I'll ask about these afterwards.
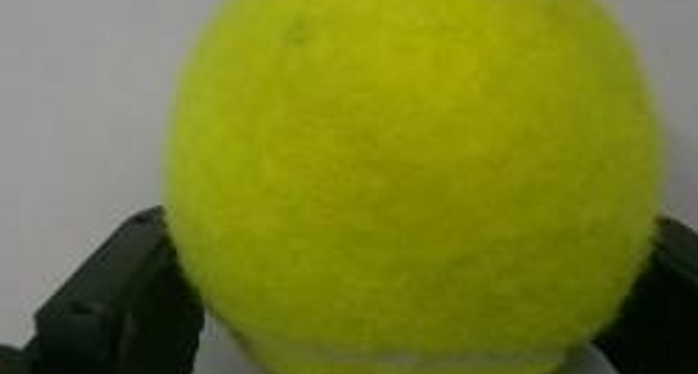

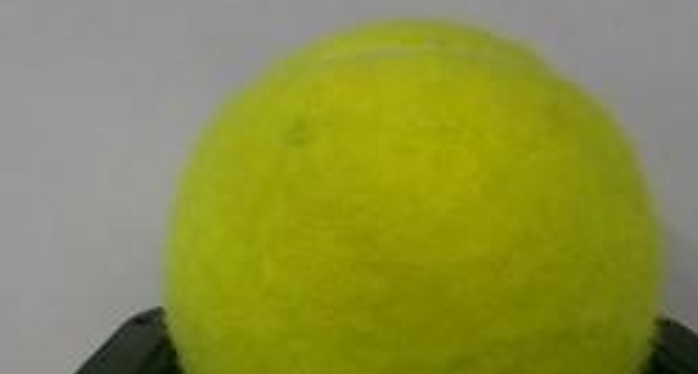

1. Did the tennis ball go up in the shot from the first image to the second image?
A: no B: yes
A
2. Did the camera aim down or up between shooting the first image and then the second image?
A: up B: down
A
